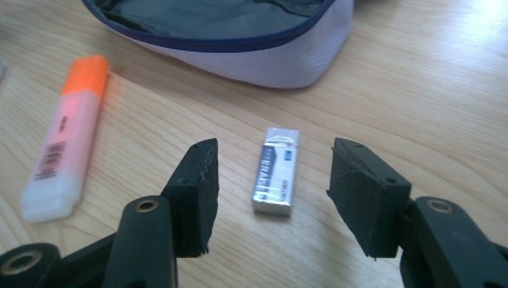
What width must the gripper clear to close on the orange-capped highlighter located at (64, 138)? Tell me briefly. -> Around 25 mm, I'd say.
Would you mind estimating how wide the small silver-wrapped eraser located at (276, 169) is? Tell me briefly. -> About 17 mm, judging by the image.
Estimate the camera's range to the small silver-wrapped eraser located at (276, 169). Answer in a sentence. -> The depth is 123 mm.
